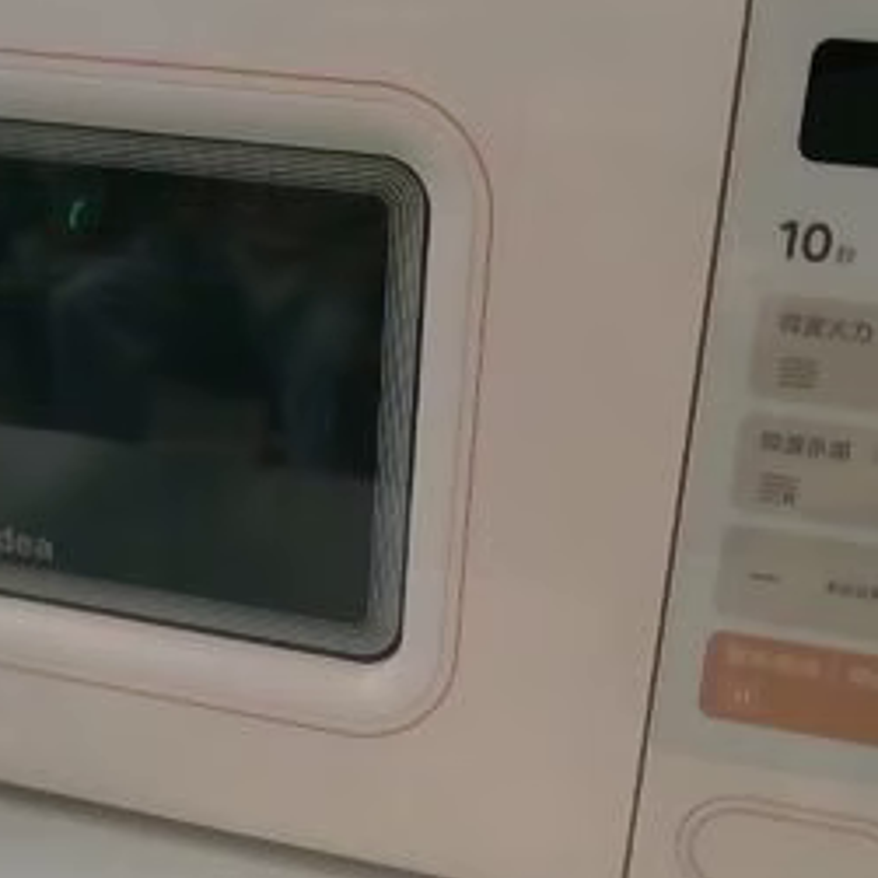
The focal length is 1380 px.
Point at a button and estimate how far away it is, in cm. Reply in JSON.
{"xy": [806, 862], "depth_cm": 34.0}
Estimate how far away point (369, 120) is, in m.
0.302
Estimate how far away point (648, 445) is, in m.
0.313
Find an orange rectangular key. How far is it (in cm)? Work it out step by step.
Pixel: (830, 694)
Endpoints: (825, 736), (840, 649)
Apparent size = √((840 − 825)² + (736 − 649)²) = 88 px
Real size ≈ 2.2 cm
Distance from the camera = focal length × real size ÷ apparent size = 1380 × 2.2 ÷ 88 = 34.5 cm
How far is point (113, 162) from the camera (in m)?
0.323
